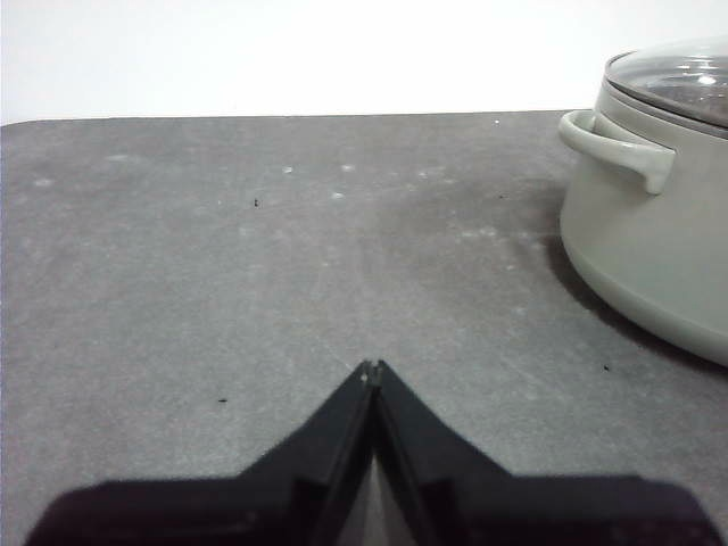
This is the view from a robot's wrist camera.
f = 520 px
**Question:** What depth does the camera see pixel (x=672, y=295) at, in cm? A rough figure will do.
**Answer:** ~28 centimetres

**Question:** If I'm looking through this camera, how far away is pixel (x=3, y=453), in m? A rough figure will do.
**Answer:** ~0.24 metres

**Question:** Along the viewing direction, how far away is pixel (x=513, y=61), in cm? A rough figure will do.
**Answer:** ~71 centimetres

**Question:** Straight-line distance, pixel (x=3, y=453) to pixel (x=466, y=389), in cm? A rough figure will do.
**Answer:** ~23 centimetres

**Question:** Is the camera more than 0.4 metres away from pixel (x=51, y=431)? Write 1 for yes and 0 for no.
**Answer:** 0

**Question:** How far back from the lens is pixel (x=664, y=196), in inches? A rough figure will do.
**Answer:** ~11 inches

